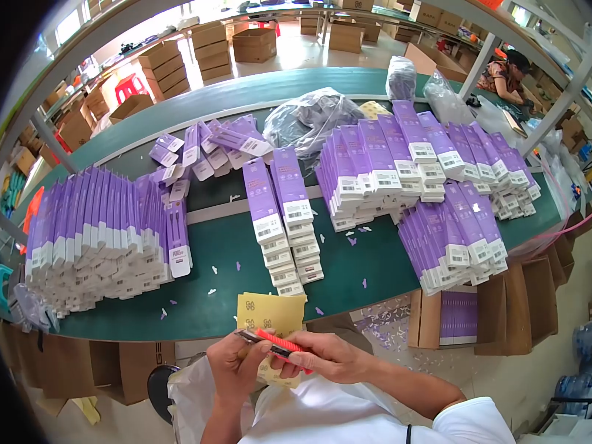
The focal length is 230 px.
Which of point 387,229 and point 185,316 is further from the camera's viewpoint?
point 387,229

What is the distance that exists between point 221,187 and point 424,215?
531 mm

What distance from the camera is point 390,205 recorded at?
511 millimetres

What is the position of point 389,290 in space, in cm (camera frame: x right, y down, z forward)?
(21.4, 15.9, 47.5)

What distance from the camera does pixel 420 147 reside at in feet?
1.30

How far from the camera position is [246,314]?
30.6 centimetres

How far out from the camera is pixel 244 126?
2.169 ft

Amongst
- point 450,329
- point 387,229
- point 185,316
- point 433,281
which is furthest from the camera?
point 450,329

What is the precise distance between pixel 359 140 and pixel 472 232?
32.8 centimetres

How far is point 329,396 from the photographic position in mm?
350

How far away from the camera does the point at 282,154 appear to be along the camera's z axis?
0.51 m

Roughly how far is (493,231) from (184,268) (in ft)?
2.37

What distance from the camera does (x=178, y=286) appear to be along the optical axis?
19.77 inches

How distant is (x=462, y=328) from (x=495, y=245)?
96.4 cm

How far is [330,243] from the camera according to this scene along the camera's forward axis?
537mm

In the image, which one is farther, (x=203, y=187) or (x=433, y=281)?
(x=203, y=187)

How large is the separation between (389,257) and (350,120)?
17.09 inches

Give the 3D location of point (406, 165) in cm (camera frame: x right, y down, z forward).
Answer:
(22.4, -12.0, 41.8)

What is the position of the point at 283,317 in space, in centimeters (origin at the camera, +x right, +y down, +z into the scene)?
(-2.2, 14.9, 33.4)

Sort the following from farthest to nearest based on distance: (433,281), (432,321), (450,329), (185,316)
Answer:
(450,329) → (432,321) → (185,316) → (433,281)

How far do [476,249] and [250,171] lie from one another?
0.51m

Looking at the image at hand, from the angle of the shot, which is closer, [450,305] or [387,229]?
[387,229]

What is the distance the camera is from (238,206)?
0.59 metres
